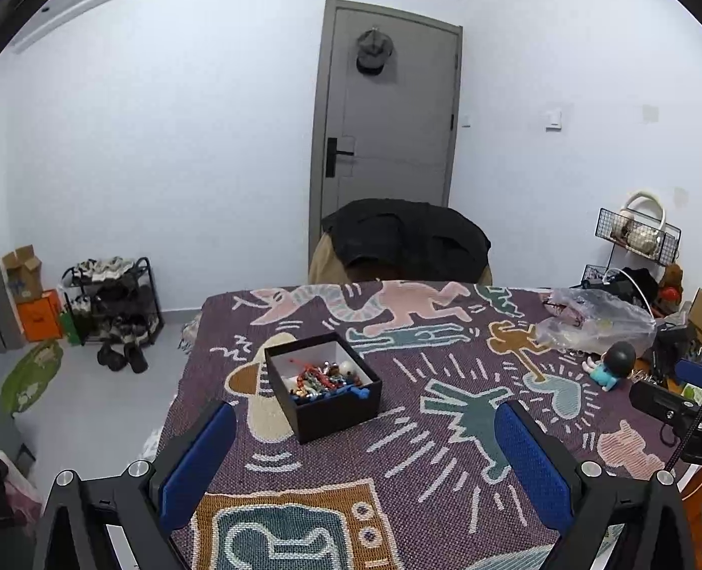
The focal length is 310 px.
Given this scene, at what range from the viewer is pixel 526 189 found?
1.22 m

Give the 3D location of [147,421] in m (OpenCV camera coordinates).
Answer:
(-0.938, 0.595, 1.087)

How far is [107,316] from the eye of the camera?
148.1 cm

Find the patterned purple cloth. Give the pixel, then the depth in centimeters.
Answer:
(411, 465), 28.4 centimeters

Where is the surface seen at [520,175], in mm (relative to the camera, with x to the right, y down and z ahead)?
(785, -535, 1243)

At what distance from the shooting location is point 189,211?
158.8 cm

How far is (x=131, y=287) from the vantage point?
1.47 metres

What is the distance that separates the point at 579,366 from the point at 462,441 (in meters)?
0.32

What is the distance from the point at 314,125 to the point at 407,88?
1.992ft

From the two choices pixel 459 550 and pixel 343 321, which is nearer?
pixel 459 550

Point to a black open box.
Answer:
(323, 387)

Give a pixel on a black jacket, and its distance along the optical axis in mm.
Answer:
(404, 244), 845 mm

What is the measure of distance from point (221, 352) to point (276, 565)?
1.078 ft

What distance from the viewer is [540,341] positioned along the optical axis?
50.1 cm

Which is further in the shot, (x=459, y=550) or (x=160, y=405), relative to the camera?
(x=160, y=405)

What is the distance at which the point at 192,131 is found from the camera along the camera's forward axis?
1411 mm

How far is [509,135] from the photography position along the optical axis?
4.170 ft

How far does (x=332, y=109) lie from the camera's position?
154.5cm

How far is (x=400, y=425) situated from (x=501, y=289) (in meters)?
0.50

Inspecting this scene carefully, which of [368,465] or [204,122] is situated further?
[204,122]
